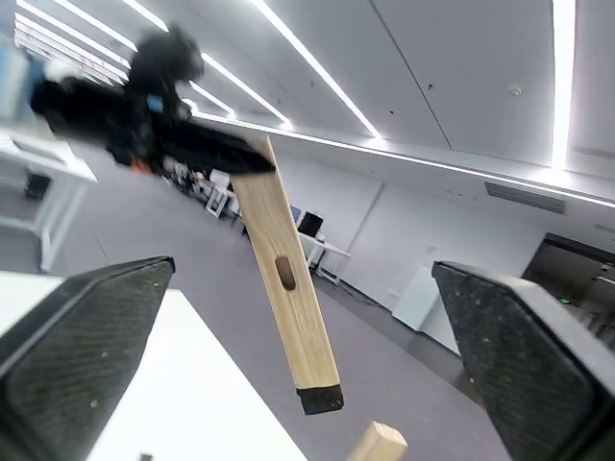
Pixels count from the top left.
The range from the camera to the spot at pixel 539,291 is 0.062 meters.
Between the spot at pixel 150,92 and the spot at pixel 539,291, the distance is 0.226 meters.
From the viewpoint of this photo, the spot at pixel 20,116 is 0.181 meters away.
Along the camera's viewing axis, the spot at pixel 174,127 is 0.192 meters out.
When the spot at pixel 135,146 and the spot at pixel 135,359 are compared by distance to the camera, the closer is the spot at pixel 135,359.
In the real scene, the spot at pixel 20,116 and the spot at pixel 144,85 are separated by 0.080 meters, point to point.
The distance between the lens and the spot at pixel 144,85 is 0.189 meters.
